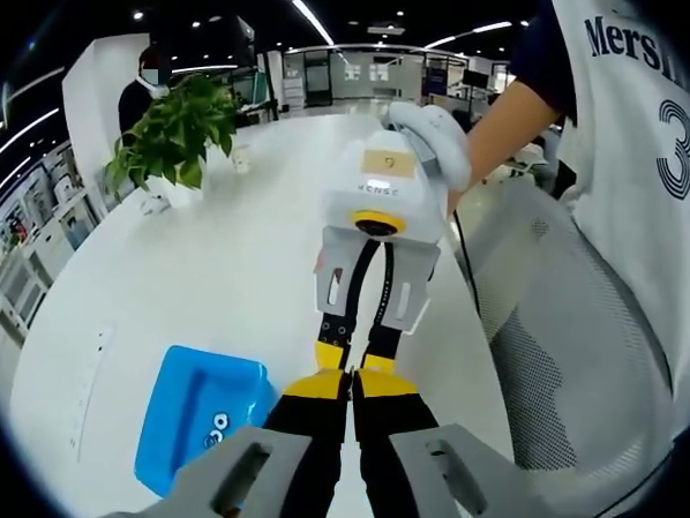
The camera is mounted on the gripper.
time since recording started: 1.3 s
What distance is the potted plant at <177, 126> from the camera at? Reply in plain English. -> I'd say 36.4 centimetres.
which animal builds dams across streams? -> a beaver
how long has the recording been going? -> it's been going for 1.3 seconds.
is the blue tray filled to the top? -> no, it's mostly empty
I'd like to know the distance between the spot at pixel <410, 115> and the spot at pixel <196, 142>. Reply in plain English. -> About 52.5 centimetres, straight-line.
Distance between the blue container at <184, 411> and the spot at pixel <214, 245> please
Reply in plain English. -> It comes to 30.9 centimetres.
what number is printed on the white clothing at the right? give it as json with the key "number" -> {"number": 3}
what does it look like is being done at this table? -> someone seems to be using hand-held grippers to handle small ring-shaped things around a tray.
